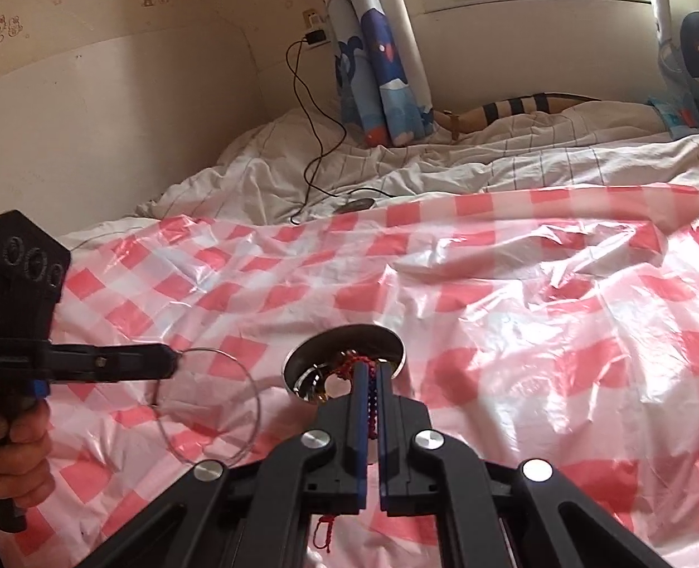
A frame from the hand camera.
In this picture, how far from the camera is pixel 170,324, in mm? Close to 443 millimetres.
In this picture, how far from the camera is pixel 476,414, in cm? About 21.2 centimetres.
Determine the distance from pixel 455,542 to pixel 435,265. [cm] My estimate is 34.6 centimetres.
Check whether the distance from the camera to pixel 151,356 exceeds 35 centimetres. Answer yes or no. No
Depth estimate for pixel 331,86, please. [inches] About 38.4 inches from the camera.
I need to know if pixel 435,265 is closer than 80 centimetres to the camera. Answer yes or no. Yes
